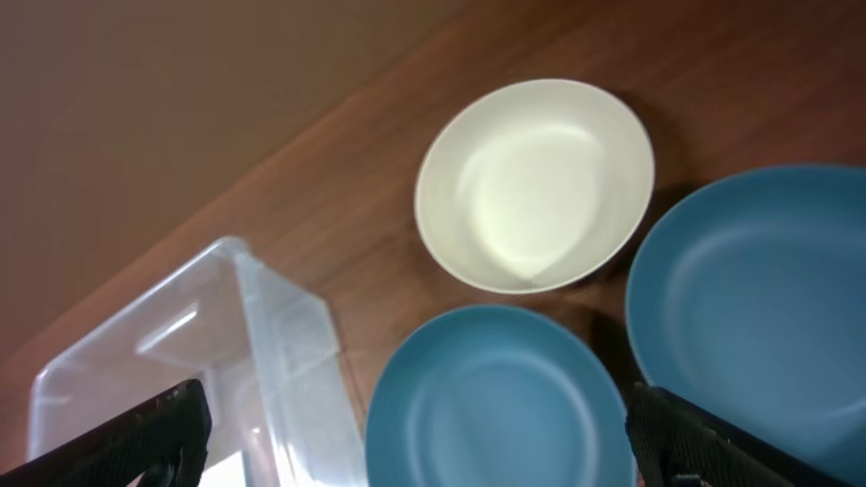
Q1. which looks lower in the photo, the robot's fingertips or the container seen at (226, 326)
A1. In the photo, the robot's fingertips appear lower than the container seen at (226, 326).

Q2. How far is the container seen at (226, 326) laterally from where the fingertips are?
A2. 21.5 cm to the left to line up with the container seen at (226, 326).

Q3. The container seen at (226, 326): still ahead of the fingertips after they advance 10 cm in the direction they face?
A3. Yes.

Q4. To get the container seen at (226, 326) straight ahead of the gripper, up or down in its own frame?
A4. For pointing at the container seen at (226, 326), the required vertical shift in the end effector's frame is down.

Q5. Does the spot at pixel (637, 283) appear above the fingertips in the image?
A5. Yes.

